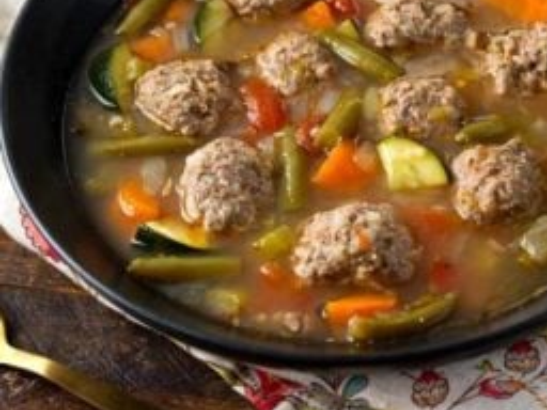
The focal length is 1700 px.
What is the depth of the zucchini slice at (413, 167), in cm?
57.5
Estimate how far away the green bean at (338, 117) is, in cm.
59.0
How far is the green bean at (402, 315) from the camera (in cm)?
52.2
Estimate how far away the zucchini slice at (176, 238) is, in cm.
55.2
